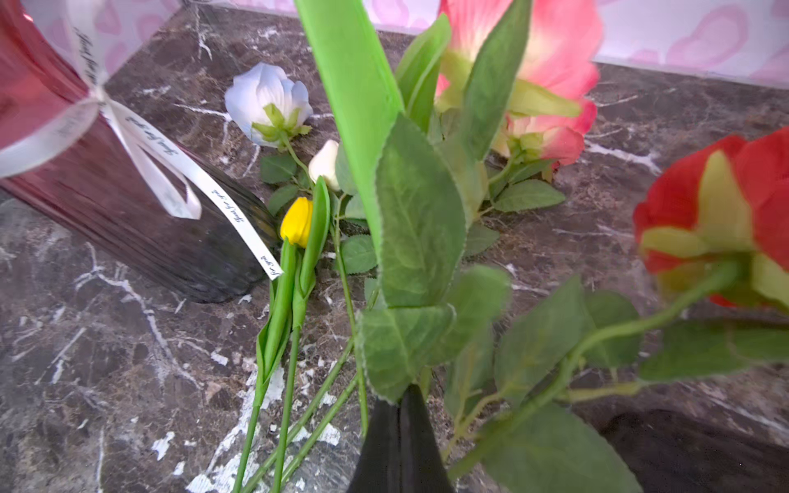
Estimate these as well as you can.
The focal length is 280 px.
**would the pale blue-white rose located at (267,101) be more than 20 centimeters across**
Nope.

**How much distance separates the camera from the yellow tulip located at (294,230)?**
Roughly 24.7 centimeters.

